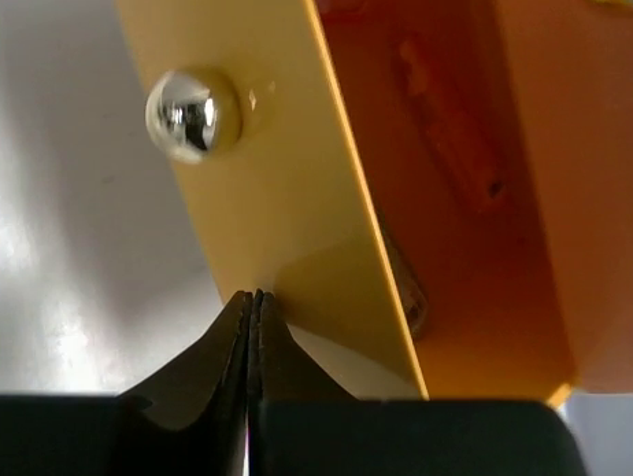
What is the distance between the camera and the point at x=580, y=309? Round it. Approximately 15 centimetres.
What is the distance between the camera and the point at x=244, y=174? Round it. Approximately 13 centimetres.
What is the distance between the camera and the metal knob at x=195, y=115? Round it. Approximately 12 centimetres.
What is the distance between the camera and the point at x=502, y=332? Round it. Approximately 18 centimetres.
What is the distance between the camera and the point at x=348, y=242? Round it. Approximately 11 centimetres.
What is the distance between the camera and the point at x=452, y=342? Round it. Approximately 19 centimetres.
